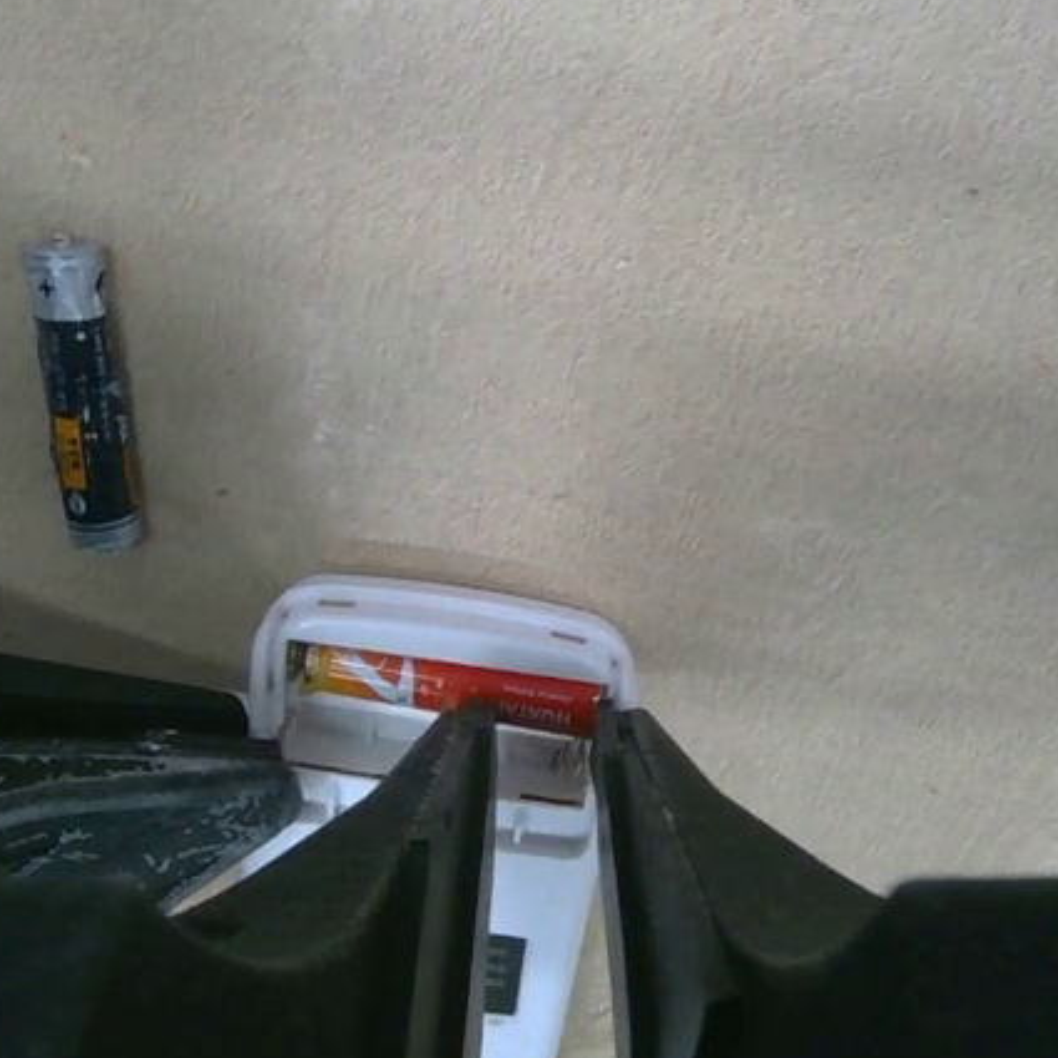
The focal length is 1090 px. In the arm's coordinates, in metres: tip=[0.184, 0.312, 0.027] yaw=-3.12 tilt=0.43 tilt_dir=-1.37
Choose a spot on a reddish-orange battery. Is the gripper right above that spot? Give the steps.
Reddish-orange battery: at (441, 685)
Where the gripper would land: (550, 702)
Offset right in the image ≈ -0.016 m
Offset up in the image ≈ 0.002 m
Image right, in the arm's axes = (cos(yaw), sin(yaw)) = (cos(-3.12), sin(-3.12)) = (-1.000, -0.022)
Image up, in the arm's axes = (-sin(yaw), cos(yaw)) = (0.022, -1.000)
Move = offset right × image right + offset up × image up = -0.016 × (-1.000, -0.022) + 0.002 × (0.022, -1.000) = (0.016, -0.002) m
Goal = tip + move = (0.184, 0.312) + (0.016, -0.002) = (0.200, 0.310) m
Distance to move = √(0.016² + (-0.002)²) = 0.016 m
Lined up (within 0.02 m)? 0.016 < 0.02, so yes
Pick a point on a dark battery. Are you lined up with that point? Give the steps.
Dark battery: at (83, 394)
Where the gripper would land: (550, 702)
Offset right in the image ≈ -0.062 m
Offset up in the image ≈ 0.043 m
Image right, in the arm's axes = (cos(yaw), sin(yaw)) = (cos(-3.12), sin(-3.12)) = (-1.000, -0.022)
Image up, in the arm's axes = (-sin(yaw), cos(yaw)) = (0.022, -1.000)
Move = offset right × image right + offset up × image up = -0.062 × (-1.000, -0.022) + 0.043 × (0.022, -1.000) = (0.063, -0.042) m
Goal = tip + move = (0.184, 0.312) + (0.063, -0.042) = (0.247, 0.270) m
Distance to move = √(0.063² + (-0.042)²) = 0.076 m
Lined up (within 0.02 m)? 0.076 ≥ 0.02, so no
